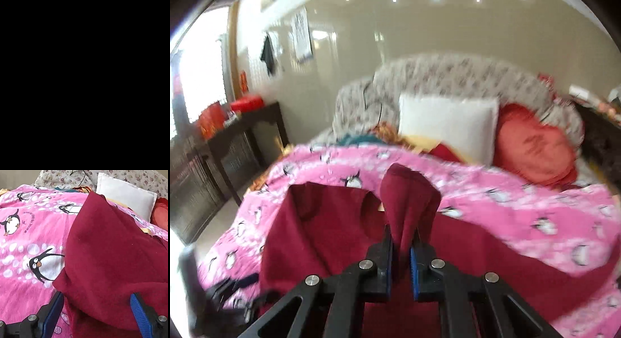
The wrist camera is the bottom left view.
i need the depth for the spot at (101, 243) 0.157 m
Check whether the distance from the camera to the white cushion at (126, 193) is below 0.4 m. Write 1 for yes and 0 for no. 0
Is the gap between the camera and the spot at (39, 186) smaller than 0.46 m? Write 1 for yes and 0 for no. 0
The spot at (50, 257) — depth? 0.163 m
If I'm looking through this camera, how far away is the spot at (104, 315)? 0.109 m
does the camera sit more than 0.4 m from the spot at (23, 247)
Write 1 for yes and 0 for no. 0
